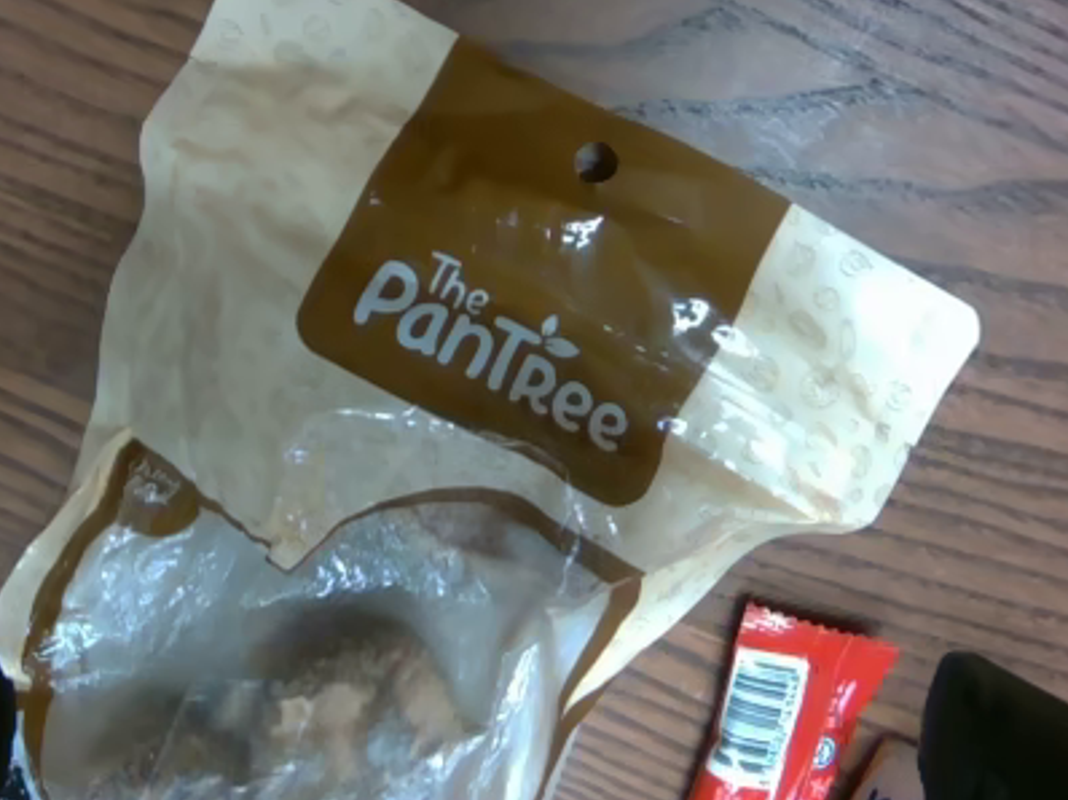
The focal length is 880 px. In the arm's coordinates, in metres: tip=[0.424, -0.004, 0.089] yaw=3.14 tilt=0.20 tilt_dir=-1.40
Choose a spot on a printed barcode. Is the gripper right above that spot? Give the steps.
Printed barcode: at (766, 683)
Going straight down, the gripper lands at: (463, 482)
Error right in the image ≈ 0.065 m
Error up in the image ≈ -0.052 m
Image right, in the arm's axes = (cos(yaw), sin(yaw)) = (cos(3.14), sin(3.14)) = (-1.000, 0.002)
Image up, in the arm's axes = (-sin(yaw), cos(yaw)) = (-0.002, -1.000)
Move = error right * image right + error up * image up = 0.065 * (-1.000, 0.002) + (-0.052) * (-0.002, -1.000) = (-0.065, 0.052) m
Goal = tip + move = (0.424, -0.004) + (-0.065, 0.052) = (0.359, 0.048) m
Length of the move = sqrt((-0.065)^2 + 0.052^2) = 0.083 m
Lined up (within 0.02 m)? 0.083 >= 0.02, so no
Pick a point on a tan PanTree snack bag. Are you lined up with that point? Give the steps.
Tan PanTree snack bag: at (511, 371)
Going straight down, the gripper lands at: (463, 482)
Error right in the image ≈ 0.008 m
Error up in the image ≈ 0.021 m
Image right, in the arm's axes = (cos(yaw), sin(yaw)) = (cos(3.14), sin(3.14)) = (-1.000, 0.002)
Image up, in the arm's axes = (-sin(yaw), cos(yaw)) = (-0.002, -1.000)
Move = error right * image right + error up * image up = 0.008 * (-1.000, 0.002) + 0.021 * (-0.002, -1.000) = (-0.008, -0.021) m
Goal = tip + move = (0.424, -0.004) + (-0.008, -0.021) = (0.416, -0.025) m
Length of the move = sqrt((-0.008)^2 + (-0.021)^2) = 0.022 m
Lined up (within 0.02 m)? 0.022 >= 0.02, so no
